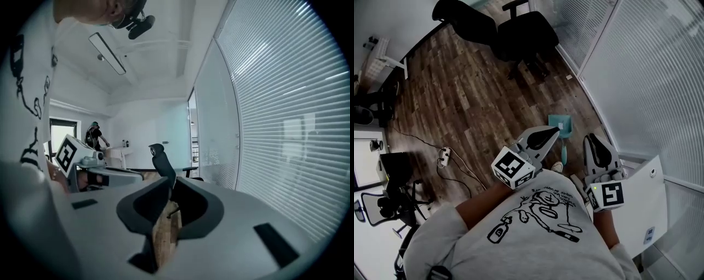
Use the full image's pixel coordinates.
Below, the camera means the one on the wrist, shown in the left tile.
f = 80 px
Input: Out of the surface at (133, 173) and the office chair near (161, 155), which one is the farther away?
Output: office chair near (161, 155)
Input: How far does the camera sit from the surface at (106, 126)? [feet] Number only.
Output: 8.8
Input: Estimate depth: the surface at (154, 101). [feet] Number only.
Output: 9.1
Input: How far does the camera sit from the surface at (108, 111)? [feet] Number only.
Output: 8.9
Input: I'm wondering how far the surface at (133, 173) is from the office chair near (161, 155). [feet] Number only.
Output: 3.6
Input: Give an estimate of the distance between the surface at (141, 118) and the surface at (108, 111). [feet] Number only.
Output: 4.9
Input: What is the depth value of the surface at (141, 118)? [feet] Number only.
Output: 9.0
